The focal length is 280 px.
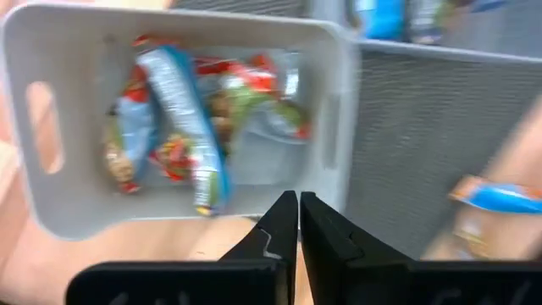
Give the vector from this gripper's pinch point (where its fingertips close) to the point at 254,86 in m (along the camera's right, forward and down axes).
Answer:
(-0.023, 0.085, -0.067)

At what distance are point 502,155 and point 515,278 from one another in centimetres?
33.2

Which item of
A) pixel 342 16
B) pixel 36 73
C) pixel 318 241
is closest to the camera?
pixel 318 241

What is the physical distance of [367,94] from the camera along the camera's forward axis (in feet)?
0.837

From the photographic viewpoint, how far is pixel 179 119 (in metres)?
0.192

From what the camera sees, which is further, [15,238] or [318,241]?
[15,238]

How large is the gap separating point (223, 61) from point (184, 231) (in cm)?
16.2

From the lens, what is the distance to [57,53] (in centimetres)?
17.8

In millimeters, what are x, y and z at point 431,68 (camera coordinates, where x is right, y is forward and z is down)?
(149, 256, -82)

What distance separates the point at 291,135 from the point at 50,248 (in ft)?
0.803

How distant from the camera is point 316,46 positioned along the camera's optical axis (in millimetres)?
203

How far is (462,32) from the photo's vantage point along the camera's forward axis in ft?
0.805

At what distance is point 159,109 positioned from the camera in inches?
9.00

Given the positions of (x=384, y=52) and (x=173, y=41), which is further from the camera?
(x=384, y=52)

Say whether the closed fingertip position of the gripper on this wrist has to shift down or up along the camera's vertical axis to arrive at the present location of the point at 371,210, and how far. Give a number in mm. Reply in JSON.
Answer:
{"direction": "down", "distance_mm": 39}

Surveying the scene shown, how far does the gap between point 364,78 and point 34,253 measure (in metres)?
0.344

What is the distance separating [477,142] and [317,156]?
18.8 cm

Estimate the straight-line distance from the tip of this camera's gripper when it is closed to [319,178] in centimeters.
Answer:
10.8

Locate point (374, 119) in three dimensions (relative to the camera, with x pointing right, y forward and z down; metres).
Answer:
(0.097, 0.263, -0.034)

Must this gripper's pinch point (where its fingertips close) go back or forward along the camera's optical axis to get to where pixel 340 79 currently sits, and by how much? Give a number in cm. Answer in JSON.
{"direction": "forward", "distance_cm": 6.4}

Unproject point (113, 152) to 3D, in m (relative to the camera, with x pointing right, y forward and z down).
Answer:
(-0.123, 0.210, -0.002)

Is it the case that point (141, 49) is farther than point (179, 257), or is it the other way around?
point (179, 257)

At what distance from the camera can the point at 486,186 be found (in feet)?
0.899

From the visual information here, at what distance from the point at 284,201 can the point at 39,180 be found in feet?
0.535

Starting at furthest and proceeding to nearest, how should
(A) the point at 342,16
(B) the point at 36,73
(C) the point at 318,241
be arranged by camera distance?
(A) the point at 342,16 > (B) the point at 36,73 > (C) the point at 318,241

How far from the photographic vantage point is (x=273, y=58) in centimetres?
22.5

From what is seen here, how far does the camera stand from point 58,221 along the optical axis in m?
0.168
